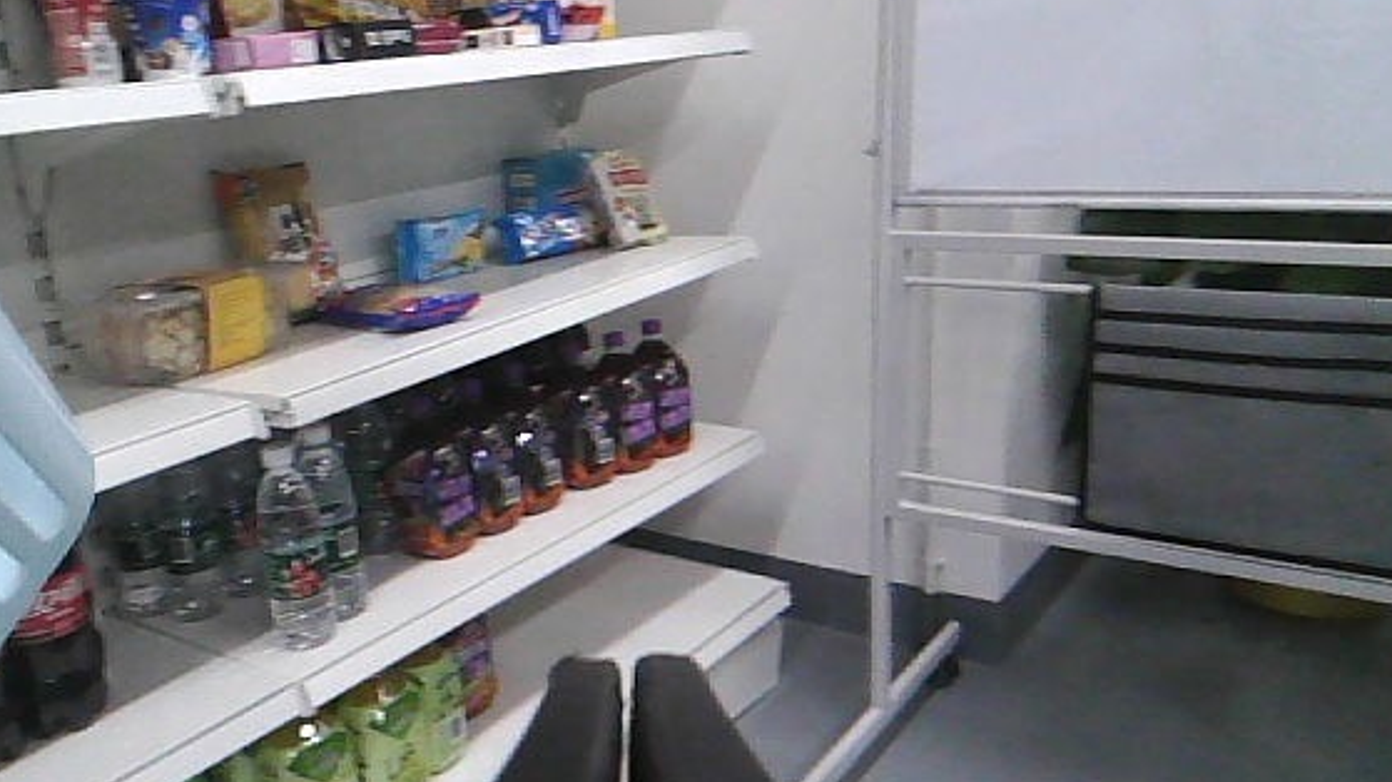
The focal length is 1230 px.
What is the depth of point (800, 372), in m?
2.029
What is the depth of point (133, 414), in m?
1.145
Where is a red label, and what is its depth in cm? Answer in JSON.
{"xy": [61, 608], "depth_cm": 113.4}
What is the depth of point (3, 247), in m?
1.302
